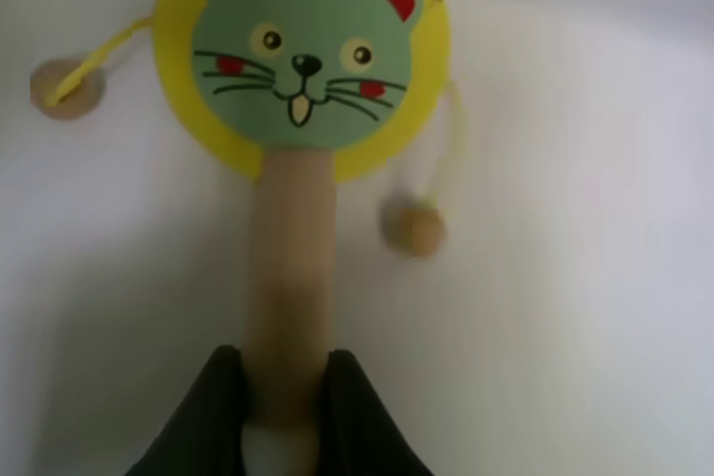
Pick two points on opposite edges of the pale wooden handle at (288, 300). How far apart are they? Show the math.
Physical span ≈ 4.9 cm
Edge pixels: (282, 425), (297, 150)
Apparent span = sqrt((297 - 282)^2 + (425 - 150)^2) = 275 px
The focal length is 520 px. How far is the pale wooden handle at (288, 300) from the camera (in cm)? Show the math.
Depth = focal length * physical span / apparent span = 520 * 4.9 / 275 = 9.3 cm
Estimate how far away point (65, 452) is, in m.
0.11
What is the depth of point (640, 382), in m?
0.14
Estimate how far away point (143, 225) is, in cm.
12.0
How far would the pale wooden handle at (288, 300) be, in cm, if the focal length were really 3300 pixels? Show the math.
Depth = focal length * physical span / apparent span = 3300 * 4.9 / 275 = 58.8 cm
